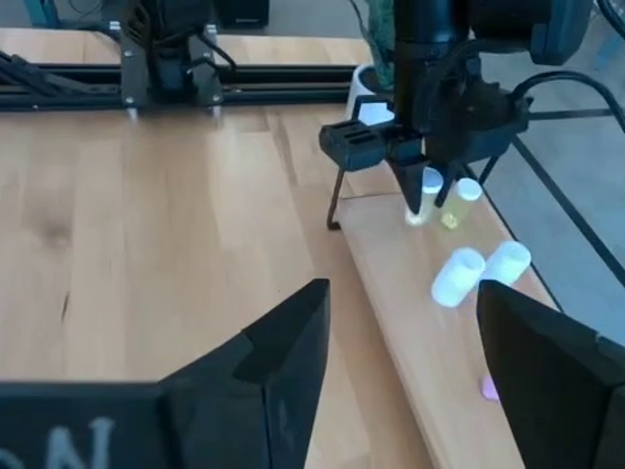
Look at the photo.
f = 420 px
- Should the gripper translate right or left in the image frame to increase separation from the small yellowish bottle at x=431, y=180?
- left
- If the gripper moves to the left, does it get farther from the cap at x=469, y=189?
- yep
